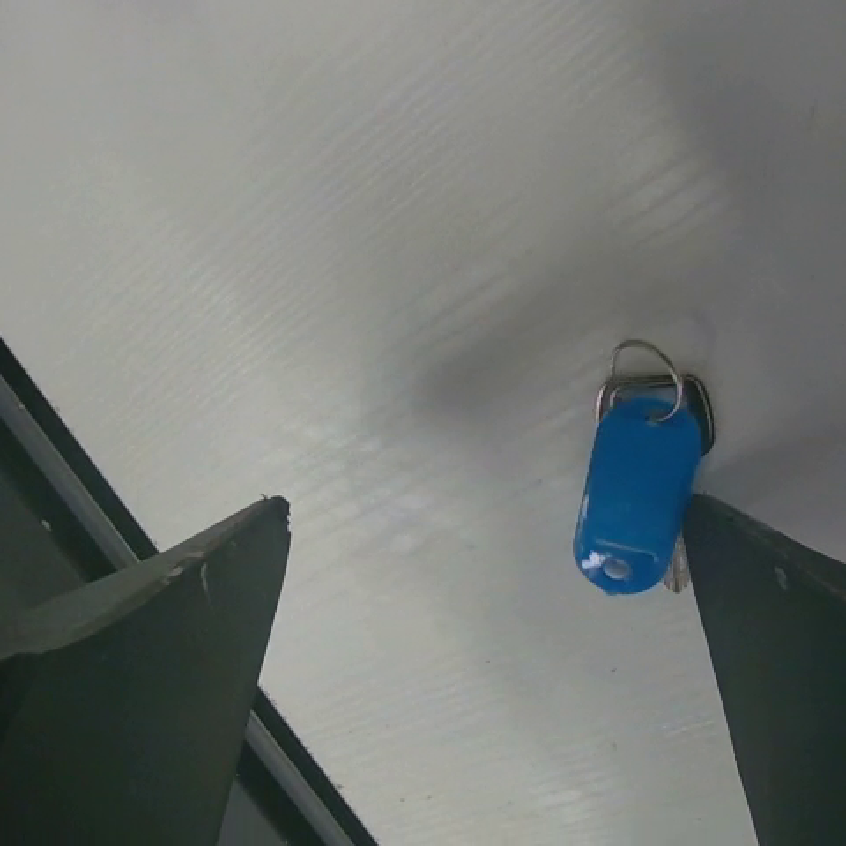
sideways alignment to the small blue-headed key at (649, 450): 3.3 centimetres to the right.
